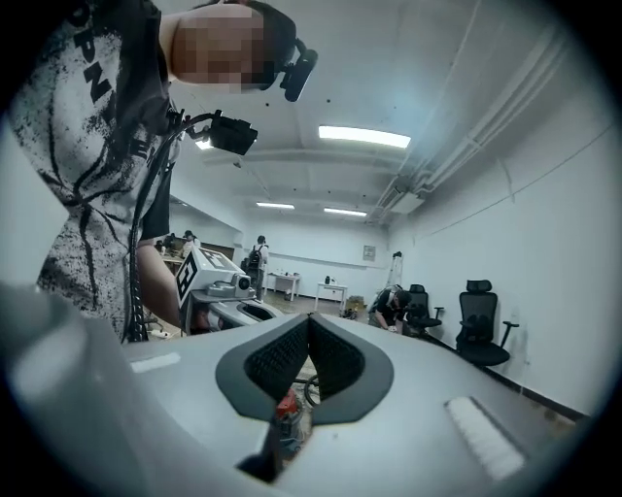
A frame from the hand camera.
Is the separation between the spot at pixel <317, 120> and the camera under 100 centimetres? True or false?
false
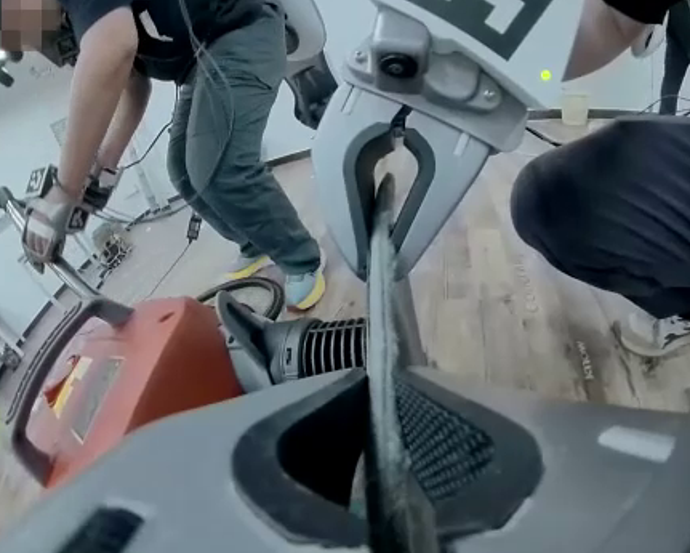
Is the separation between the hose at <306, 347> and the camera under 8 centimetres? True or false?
false
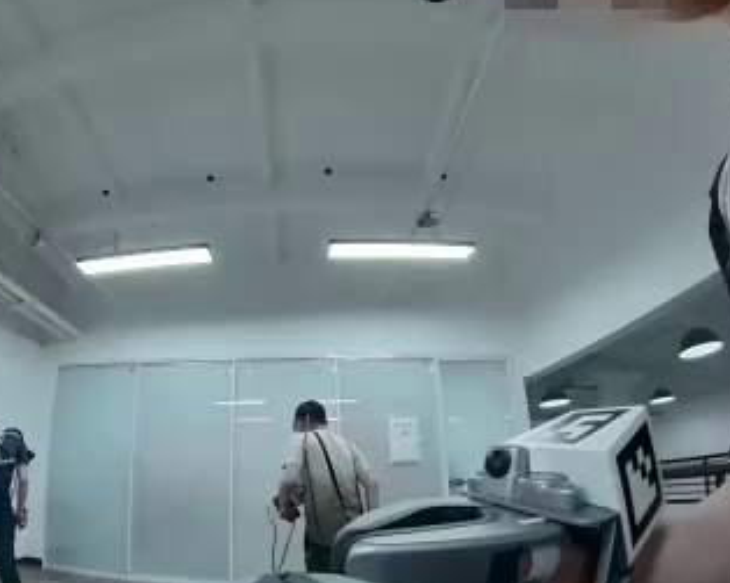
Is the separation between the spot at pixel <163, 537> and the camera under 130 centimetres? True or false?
false
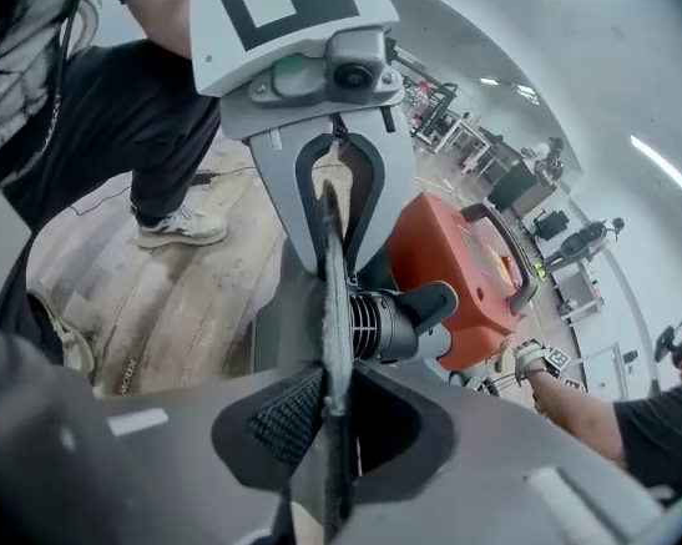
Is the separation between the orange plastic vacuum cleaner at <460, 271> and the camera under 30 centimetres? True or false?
true
